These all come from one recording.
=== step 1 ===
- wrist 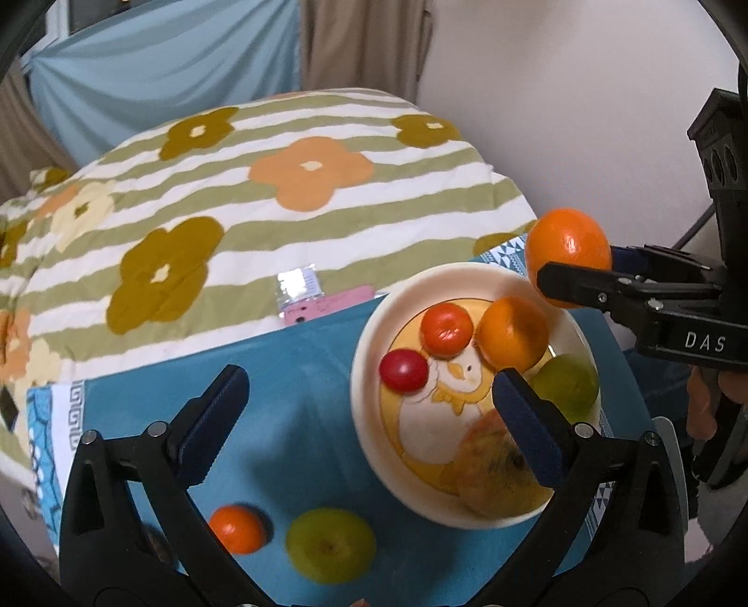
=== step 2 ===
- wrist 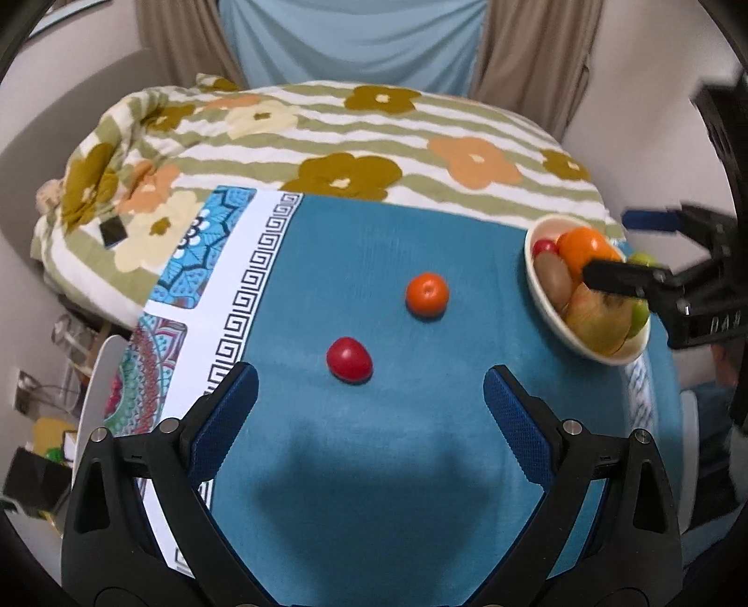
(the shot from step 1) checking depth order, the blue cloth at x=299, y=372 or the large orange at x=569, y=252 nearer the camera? the large orange
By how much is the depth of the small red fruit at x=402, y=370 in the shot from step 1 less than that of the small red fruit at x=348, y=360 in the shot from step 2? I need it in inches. 1.1 inches
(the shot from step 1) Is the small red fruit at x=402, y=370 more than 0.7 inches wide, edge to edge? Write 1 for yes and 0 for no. 1
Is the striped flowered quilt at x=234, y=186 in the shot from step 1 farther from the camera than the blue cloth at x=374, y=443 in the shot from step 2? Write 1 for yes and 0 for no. 1
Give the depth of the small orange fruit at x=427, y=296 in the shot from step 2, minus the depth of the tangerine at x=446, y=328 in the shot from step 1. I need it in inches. 1.7 inches
